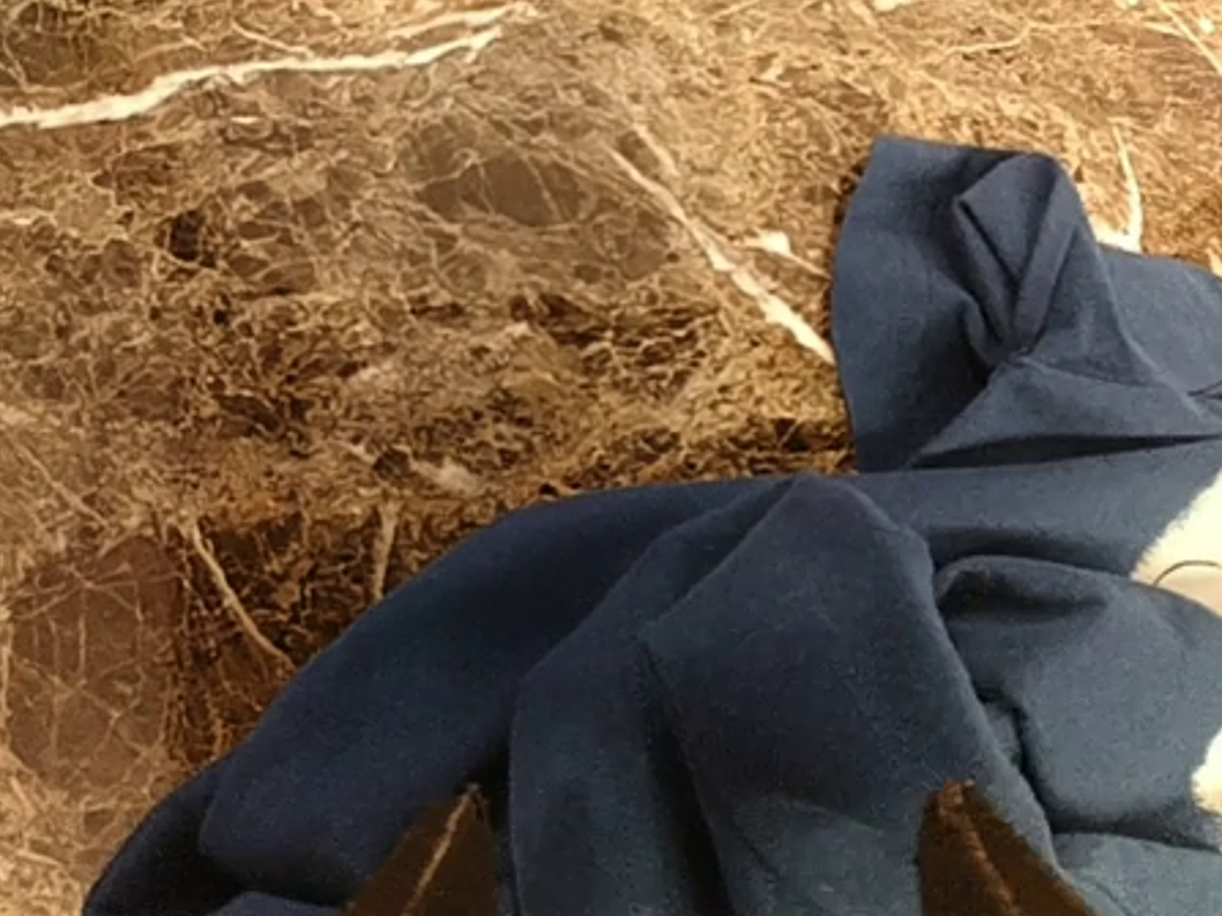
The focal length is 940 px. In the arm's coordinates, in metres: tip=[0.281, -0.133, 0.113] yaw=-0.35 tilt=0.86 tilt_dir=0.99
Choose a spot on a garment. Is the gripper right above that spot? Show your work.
Garment: at (701, 695)
Spot straight below the gripper: (620, 824)
Gap right in the image ≈ 0.011 m
Gap up in the image ≈ 0.019 m
Image right, in the arm's axes = (cos(yaw), sin(yaw)) = (cos(-0.35), sin(-0.35)) = (0.939, -0.343)
Image up, in the arm's axes = (-sin(yaw), cos(yaw)) = (0.343, 0.939)
Move = gap right * image right + gap up * image up = 0.011 * (0.939, -0.343) + 0.019 * (0.343, 0.939) = (0.017, 0.014) m
Goal = tip + move = (0.281, -0.133) + (0.017, 0.014) = (0.298, -0.119) m
Distance to move = sqrt(0.017^2 + 0.014^2) = 0.022 m
Lined up (within 0.02 m)? 0.022 >= 0.02, so no
